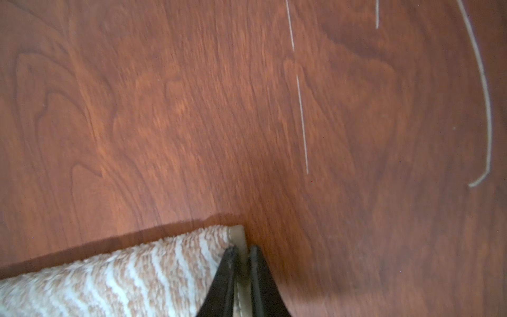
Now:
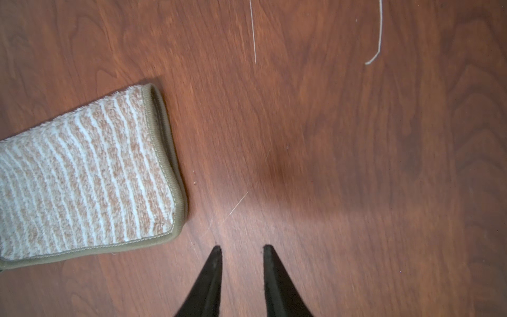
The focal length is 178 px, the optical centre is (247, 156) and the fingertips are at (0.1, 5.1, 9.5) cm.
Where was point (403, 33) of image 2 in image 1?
out of view
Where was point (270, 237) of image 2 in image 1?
out of view
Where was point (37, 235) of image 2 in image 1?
out of view
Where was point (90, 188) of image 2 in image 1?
out of view
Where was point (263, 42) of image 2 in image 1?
[319, 146]
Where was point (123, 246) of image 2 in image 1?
out of view
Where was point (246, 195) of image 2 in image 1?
out of view
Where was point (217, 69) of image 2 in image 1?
[251, 177]
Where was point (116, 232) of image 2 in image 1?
out of view
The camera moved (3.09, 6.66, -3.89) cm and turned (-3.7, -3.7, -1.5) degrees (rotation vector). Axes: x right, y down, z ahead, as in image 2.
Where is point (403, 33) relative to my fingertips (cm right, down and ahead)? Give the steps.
Same point in image 1: out of view, so can't triangulate
Estimated depth ≈ 11.0 cm
Right of the camera ≈ 9.8 cm
Down from the camera ≈ -7.1 cm
From the fingertips = (right, down, depth) - fingertips = (9.8, -7.1, 11.0) - (0.1, 5.1, 9.5) = (9.7, -12.2, 1.5) cm
Would the fingertips close on that exact spot? no
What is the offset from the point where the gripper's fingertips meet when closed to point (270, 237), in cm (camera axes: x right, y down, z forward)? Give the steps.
Same point in image 1: out of view, so can't triangulate
Estimated depth ≈ 14.3 cm
Right of the camera ≈ 1.9 cm
Down from the camera ≈ 6.1 cm
From the fingertips = (right, down, depth) - fingertips = (1.9, 6.1, 14.3) - (0.1, 5.1, 9.5) = (1.8, 1.0, 4.8) cm
Would the fingertips close on that exact spot? no
